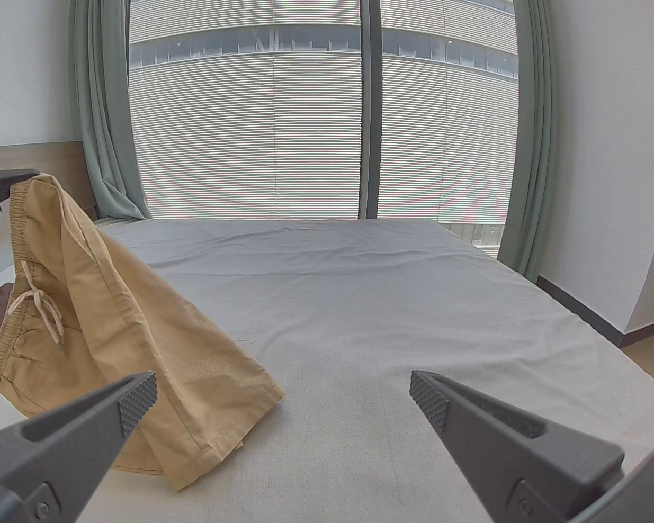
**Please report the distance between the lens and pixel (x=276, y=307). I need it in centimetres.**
Pixel (x=276, y=307) sits about 64.2 centimetres away.

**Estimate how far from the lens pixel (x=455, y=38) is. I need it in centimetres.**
The depth is 120.3 centimetres.

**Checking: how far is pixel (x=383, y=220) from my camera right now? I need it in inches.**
Close to 57.4 inches.

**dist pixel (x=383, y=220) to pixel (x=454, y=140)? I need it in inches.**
I'd say 24.4 inches.

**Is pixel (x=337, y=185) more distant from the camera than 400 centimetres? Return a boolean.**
False

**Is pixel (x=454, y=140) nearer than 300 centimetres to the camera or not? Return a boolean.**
True

